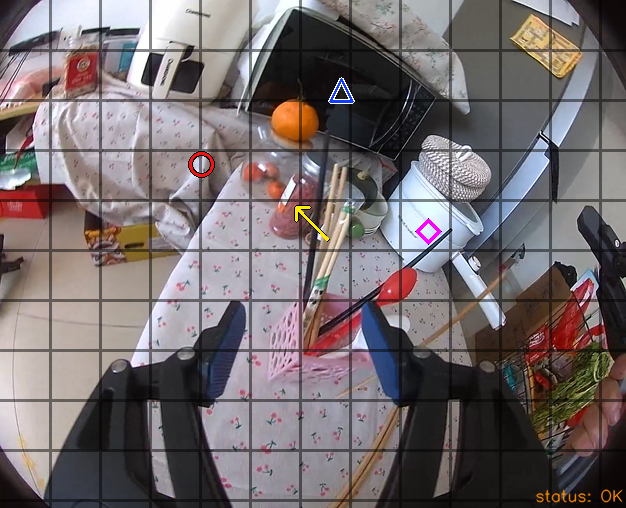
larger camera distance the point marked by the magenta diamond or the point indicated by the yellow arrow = point marked by the magenta diamond
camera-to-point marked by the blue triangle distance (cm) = 44
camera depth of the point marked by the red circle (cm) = 46
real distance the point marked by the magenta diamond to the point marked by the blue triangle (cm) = 35
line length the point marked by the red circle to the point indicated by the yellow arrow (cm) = 26
